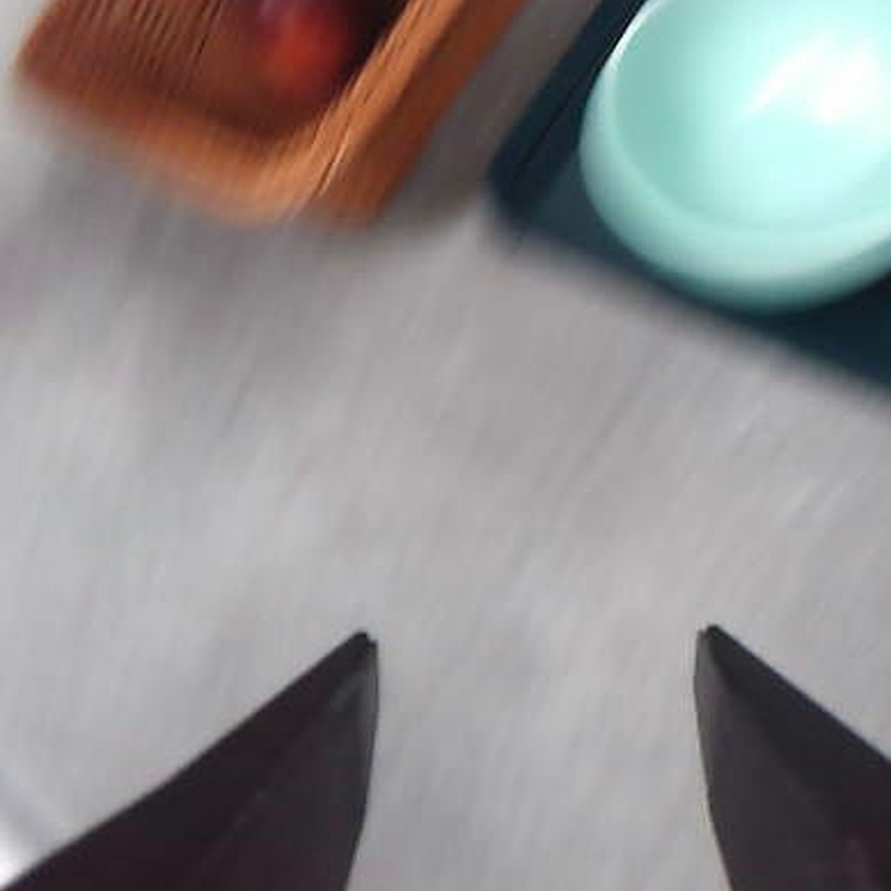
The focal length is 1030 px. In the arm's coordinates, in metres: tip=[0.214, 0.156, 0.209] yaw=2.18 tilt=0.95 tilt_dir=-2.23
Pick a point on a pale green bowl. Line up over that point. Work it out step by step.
Pale green bowl: at (811, 97)
Where the gripper would land: (795, 854)
Offset right in the image ≈ 0.036 m
Offset up in the image ≈ 0.238 m
Image right, in the arm's axes = (cos(yaw), sin(yaw)) = (cos(2.18), sin(2.18)) = (-0.572, 0.820)
Image up, in the arm's axes = (-sin(yaw), cos(yaw)) = (-0.820, -0.572)
Move = offset right × image right + offset up × image up = 0.036 × (-0.572, 0.820) + 0.238 × (-0.820, -0.572) = (-0.216, -0.107) m
Goal = tip + move = (0.214, 0.156) + (-0.216, -0.107) = (-0.002, 0.049) m
Length of the move = √((-0.216)² + (-0.107)²) = 0.241 m
Lined up before moving (within 0.02 m)? 0.241 ≥ 0.02, so no
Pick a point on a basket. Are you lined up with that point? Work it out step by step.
Basket: at (133, 53)
Where the gripper would land: (795, 854)
Offset right in the image ≈ -0.242 m
Offset up in the image ≈ 0.330 m
Image right, in the arm's axes = (cos(yaw), sin(yaw)) = (cos(2.18), sin(2.18)) = (-0.572, 0.820)
Image up, in the arm's axes = (-sin(yaw), cos(yaw)) = (-0.820, -0.572)
Move = offset right × image right + offset up × image up = -0.242 × (-0.572, 0.820) + 0.330 × (-0.820, -0.572) = (-0.132, -0.387) m
Goal = tip + move = (0.214, 0.156) + (-0.132, -0.387) = (0.082, -0.231) m
Length of the move = √((-0.132)² + (-0.387)²) = 0.409 m
Lined up (within 0.02 m)? 0.409 ≥ 0.02, so no
